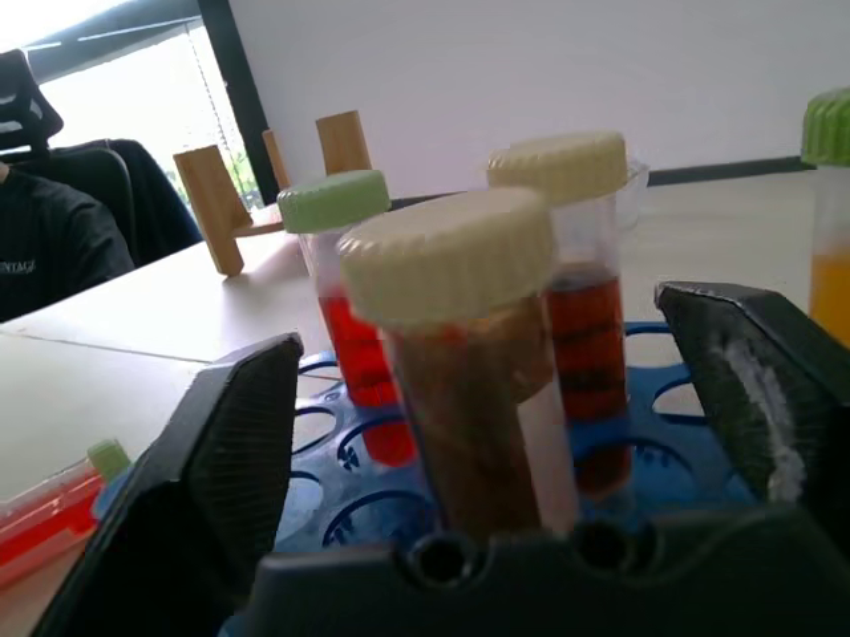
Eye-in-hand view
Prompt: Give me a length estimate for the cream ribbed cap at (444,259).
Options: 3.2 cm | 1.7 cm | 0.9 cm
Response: 3.2 cm

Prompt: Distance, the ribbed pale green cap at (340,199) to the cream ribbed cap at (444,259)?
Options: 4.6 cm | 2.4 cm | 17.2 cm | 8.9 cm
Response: 8.9 cm

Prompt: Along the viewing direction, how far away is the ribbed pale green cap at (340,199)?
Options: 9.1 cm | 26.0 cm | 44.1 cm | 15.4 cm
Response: 15.4 cm

